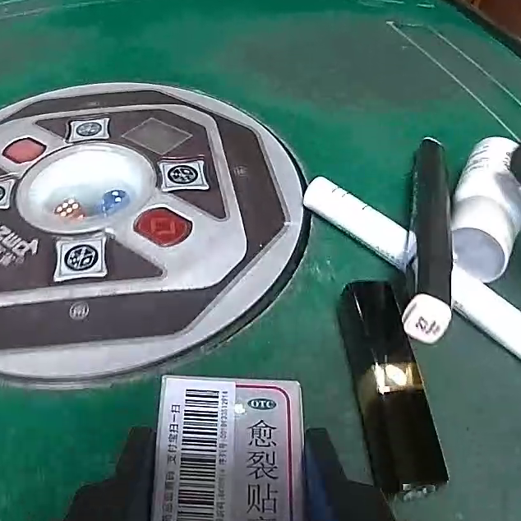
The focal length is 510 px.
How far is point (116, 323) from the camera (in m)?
0.172
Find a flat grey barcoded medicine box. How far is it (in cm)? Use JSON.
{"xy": [230, 472], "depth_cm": 9.4}
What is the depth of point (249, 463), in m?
0.095
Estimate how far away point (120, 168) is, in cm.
22.2
